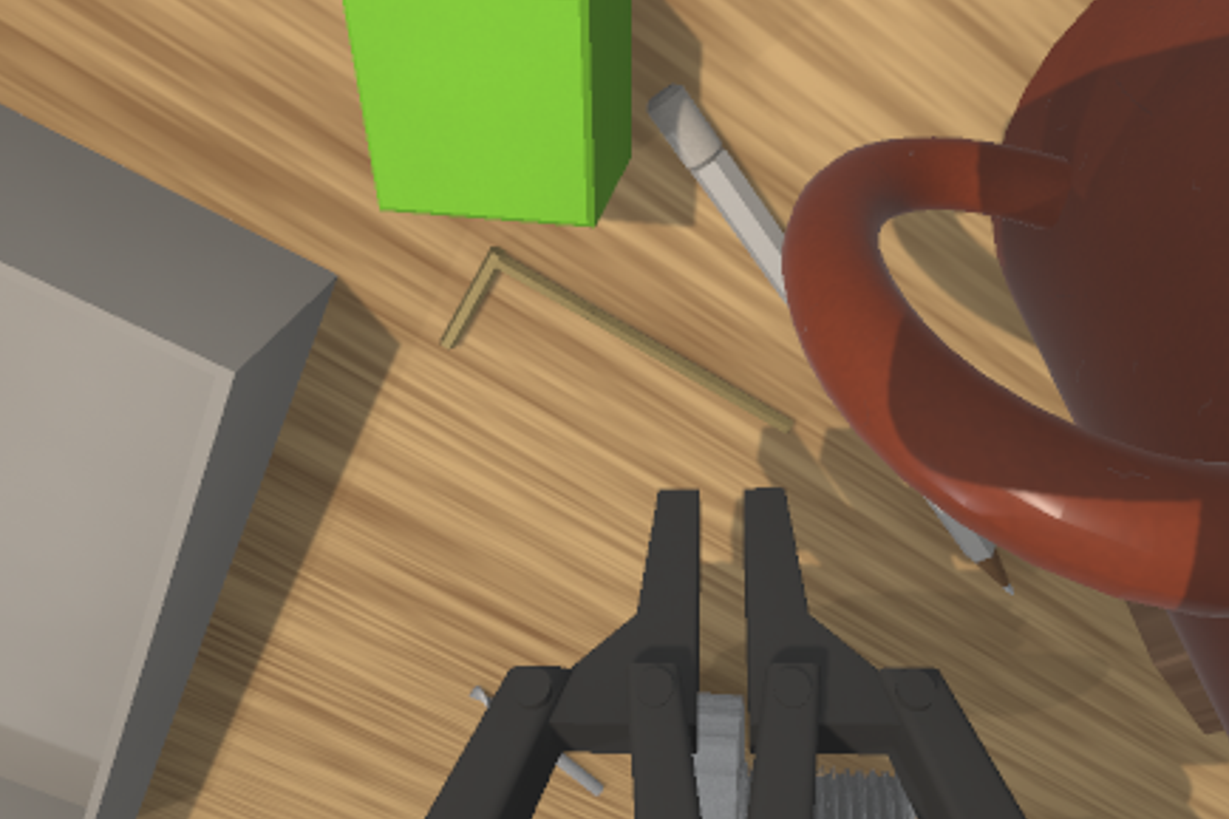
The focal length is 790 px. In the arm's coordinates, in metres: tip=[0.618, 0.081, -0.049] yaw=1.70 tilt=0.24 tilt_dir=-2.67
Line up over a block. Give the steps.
Block: at (494, 83)
Going straight down, the gripper lands at: (736, 365)
Gap right in the picture ≈ -0.030 m
Gap up in the picture ≈ 0.064 m
Picture right, in the arm's axes = (cos(yaw), sin(yaw)) = (cos(1.70), sin(1.70)) = (-0.129, 0.992)
Picture up, in the arm's axes = (-sin(yaw), cos(yaw)) = (-0.992, -0.129)
Move = gap right × picture right + gap up × picture up = -0.030 × (-0.129, 0.992) + 0.064 × (-0.992, -0.129) = (-0.060, -0.038) m
Target = tip + move = (0.618, 0.081) + (-0.060, -0.038) = (0.558, 0.043) m
Distance to move = √((-0.060)² + (-0.038)²) = 0.071 m
Lined up before moving (within 0.02 m)? 0.071 ≥ 0.02, so no
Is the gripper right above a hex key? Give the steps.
Hex key: at (604, 321)
Going straight down, the gripper lands at: (736, 365)
Gap right in the picture ≈ -0.026 m
Gap up in the picture ≈ 0.011 m
Picture right, in the arm's axes = (cos(yaw), sin(yaw)) = (cos(1.70), sin(1.70)) = (-0.129, 0.992)
Picture up, in the arm's axes = (-sin(yaw), cos(yaw)) = (-0.992, -0.129)
Move = gap right × picture right + gap up × picture up = -0.026 × (-0.129, 0.992) + 0.011 × (-0.992, -0.129) = (-0.008, -0.027) m
Target = tip + move = (0.618, 0.081) + (-0.008, -0.027) = (0.610, 0.054) m
Distance to move = √((-0.008)² + (-0.027)²) = 0.028 m
Lined up (within 0.02 m)? 0.028 ≥ 0.02, so no
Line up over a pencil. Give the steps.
Pencil: at (766, 245)
Going straight down, the gripper lands at: (736, 365)
Gap right in the picture ≈ 0.005 m
Gap up in the picture ≈ 0.031 m
Picture right, in the arm's axes = (cos(yaw), sin(yaw)) = (cos(1.70), sin(1.70)) = (-0.129, 0.992)
Picture up, in the arm's axes = (-sin(yaw), cos(yaw)) = (-0.992, -0.129)
Move = gap right × picture right + gap up × picture up = 0.005 × (-0.129, 0.992) + 0.031 × (-0.992, -0.129) = (-0.031, 0.001) m
Target = tip + move = (0.618, 0.081) + (-0.031, 0.001) = (0.587, 0.082) m
Distance to move = √((-0.031)² + 0.001²) = 0.031 m
Lined up before moving (within 0.02 m)? 0.031 ≥ 0.02, so no
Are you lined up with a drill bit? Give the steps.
Drill bit: at (564, 766)
Going straight down, the gripper lands at: (736, 365)
Gap right in the picture ≈ -0.049 m
Gap up in the picture ≈ -0.142 m
Picture right, in the arm's axes = (cos(yaw), sin(yaw)) = (cos(1.70), sin(1.70)) = (-0.129, 0.992)
Picture up, in the arm's axes = (-sin(yaw), cos(yaw)) = (-0.992, -0.129)
Move = gap right × picture right + gap up × picture up = -0.049 × (-0.129, 0.992) + (-0.142) × (-0.992, -0.129) = (0.147, -0.030) m
Target = tip + move = (0.618, 0.081) + (0.147, -0.030) = (0.765, 0.051) m
Distance to move = √(0.147² + (-0.030)²) = 0.150 m
Lined up (within 0.02 m)? 0.150 ≥ 0.02, so no
